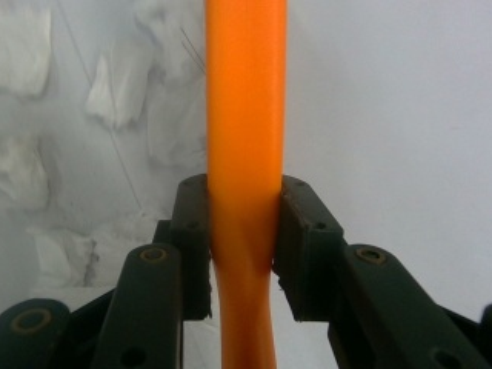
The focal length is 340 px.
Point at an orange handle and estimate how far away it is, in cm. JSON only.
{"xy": [245, 22], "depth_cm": 8.3}
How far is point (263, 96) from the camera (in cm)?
8.7
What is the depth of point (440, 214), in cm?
20.6
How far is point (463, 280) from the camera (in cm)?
20.6
